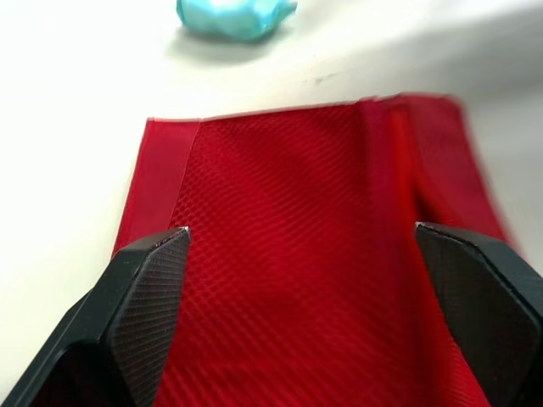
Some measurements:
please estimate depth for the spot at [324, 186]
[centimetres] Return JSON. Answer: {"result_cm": 15.3}
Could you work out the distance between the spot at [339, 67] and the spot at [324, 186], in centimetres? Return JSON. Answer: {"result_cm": 9.5}
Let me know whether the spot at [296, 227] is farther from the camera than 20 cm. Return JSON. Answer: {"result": false}
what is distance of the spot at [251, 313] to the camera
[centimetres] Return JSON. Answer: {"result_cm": 12.4}
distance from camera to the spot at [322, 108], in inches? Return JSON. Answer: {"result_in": 7.2}
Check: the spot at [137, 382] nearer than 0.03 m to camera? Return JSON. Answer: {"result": false}
